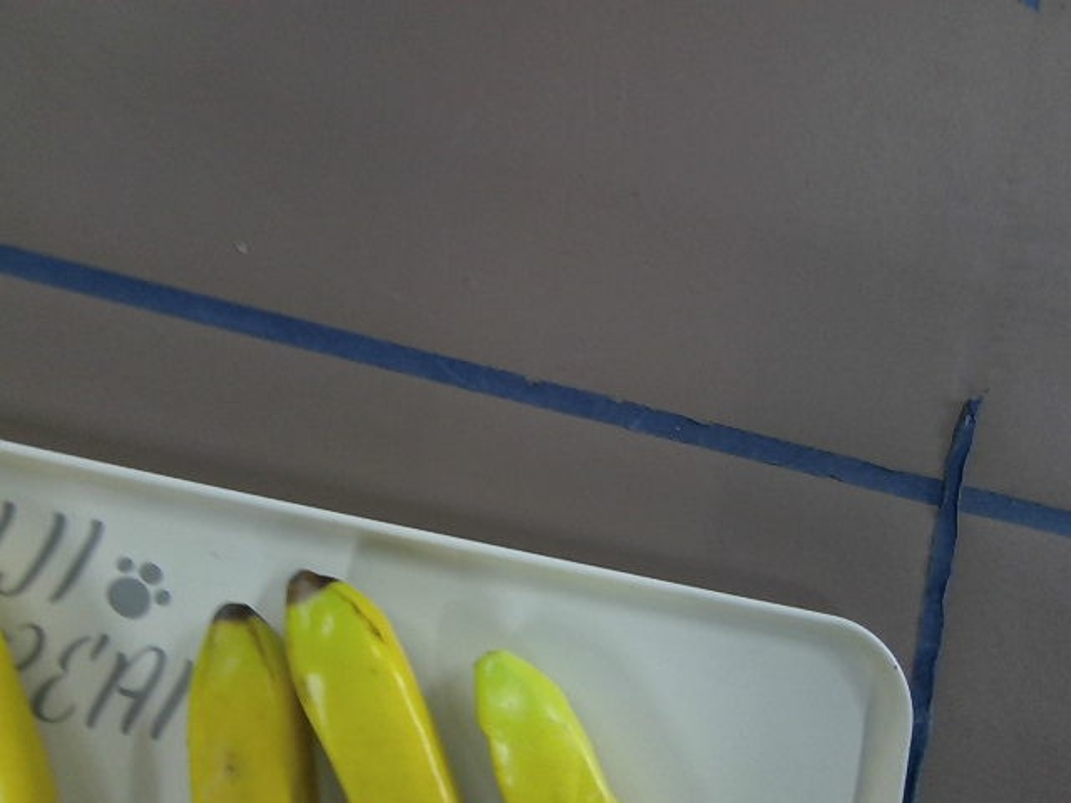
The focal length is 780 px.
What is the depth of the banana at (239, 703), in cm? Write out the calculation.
Actual size ≈ 3.2 cm
Edges: (189, 703), (298, 703)
Apparent size = 298 − 189 = 109 px
Distance = focal length × actual size ÷ apparent size = 780 × 3.2 ÷ 109 = 22.9 cm
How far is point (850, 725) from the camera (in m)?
0.28
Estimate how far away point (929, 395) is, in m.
0.31
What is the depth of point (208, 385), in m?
0.27
